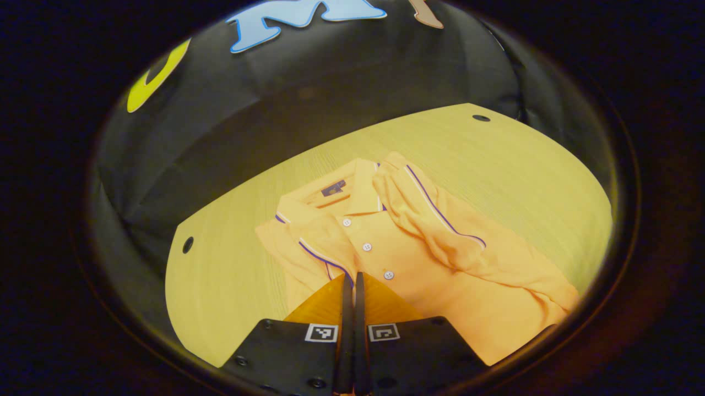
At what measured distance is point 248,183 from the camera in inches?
15.50

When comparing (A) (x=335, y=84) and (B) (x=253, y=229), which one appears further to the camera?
(A) (x=335, y=84)

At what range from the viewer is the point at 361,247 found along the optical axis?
7.38 inches

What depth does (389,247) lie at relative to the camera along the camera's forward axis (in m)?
0.180

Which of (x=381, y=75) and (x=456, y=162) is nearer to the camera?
(x=456, y=162)

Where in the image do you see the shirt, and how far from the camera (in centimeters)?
[418,269], 15.2 centimeters

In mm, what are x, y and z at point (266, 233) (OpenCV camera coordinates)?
(-115, 49, 210)

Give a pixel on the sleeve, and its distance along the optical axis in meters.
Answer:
(316, 250), 0.170 meters

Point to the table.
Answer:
(512, 165)

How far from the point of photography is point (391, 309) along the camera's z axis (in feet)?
0.285

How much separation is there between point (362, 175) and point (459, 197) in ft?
0.479

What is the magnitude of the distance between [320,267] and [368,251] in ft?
0.178

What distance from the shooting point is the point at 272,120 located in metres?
0.337

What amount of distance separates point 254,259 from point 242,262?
0.028 meters

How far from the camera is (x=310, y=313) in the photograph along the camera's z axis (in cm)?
8.1

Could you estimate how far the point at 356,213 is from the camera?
21.9 centimetres

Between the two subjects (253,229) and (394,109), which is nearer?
(253,229)

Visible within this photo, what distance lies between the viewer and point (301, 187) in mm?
302

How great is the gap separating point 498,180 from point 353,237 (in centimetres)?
23.9

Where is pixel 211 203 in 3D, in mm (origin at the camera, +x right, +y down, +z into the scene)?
(-406, 9, 386)
